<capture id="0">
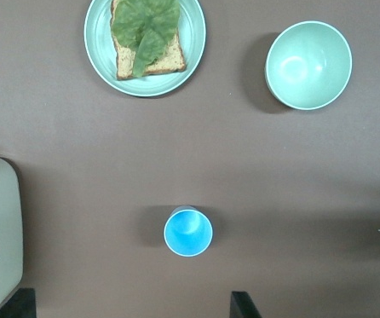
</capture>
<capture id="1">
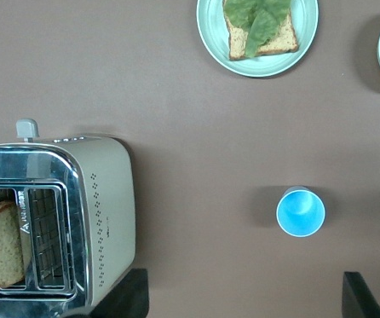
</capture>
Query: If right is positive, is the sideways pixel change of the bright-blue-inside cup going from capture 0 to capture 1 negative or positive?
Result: Positive
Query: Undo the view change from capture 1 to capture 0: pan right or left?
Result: Left
